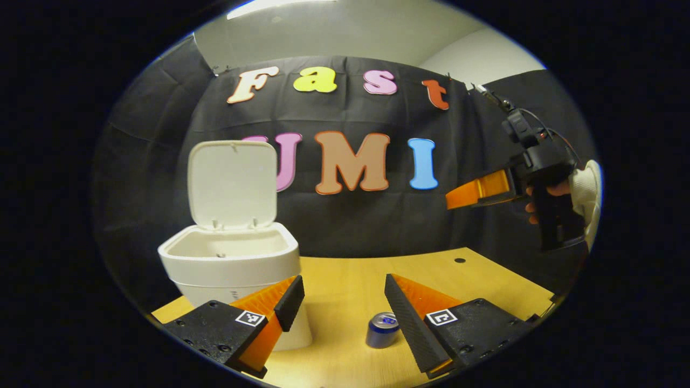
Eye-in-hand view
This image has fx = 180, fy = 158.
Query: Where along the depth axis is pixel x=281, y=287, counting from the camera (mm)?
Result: 112
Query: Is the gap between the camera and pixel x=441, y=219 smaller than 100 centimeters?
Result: Yep.
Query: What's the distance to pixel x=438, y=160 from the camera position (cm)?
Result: 73.8
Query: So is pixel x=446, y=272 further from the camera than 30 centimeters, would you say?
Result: Yep.
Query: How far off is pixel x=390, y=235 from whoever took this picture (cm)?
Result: 75.9
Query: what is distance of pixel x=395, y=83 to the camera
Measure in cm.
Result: 70.7
